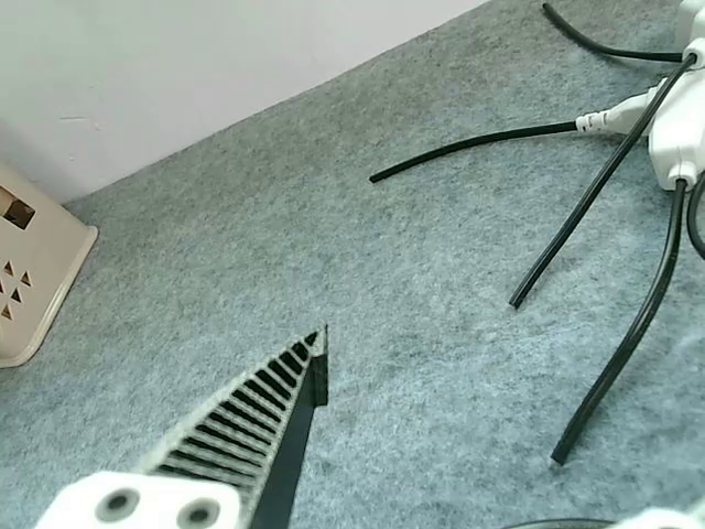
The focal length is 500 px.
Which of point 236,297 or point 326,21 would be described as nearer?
point 236,297

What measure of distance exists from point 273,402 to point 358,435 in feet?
0.41

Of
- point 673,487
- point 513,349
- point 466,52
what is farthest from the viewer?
point 466,52

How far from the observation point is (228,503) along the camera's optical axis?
0.244ft

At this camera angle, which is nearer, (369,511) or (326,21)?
(369,511)

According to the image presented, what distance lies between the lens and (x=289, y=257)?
31.3 centimetres

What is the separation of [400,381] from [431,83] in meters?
0.23

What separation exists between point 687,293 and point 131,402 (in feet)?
0.96

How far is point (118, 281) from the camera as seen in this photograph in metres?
0.39

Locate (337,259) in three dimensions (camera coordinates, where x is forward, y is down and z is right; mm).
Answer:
(291, 0, -4)

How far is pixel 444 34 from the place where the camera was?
39.0 centimetres

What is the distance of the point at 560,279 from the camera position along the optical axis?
22.2 cm

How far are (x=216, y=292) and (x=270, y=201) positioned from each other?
0.08 m

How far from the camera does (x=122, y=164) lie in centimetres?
51.9

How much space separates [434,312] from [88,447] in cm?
22.0

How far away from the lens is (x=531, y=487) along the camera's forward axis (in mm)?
181

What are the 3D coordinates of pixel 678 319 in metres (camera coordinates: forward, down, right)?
(0.191, 0.023, 0.127)

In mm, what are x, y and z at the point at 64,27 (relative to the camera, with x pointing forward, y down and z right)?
(413, -191, -230)

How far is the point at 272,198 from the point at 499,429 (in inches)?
8.98

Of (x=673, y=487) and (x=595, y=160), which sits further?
(x=595, y=160)

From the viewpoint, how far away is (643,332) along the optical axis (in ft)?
0.61

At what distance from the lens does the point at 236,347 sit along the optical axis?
11.32 inches

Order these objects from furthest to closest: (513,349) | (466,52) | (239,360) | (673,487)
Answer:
(466,52)
(239,360)
(513,349)
(673,487)
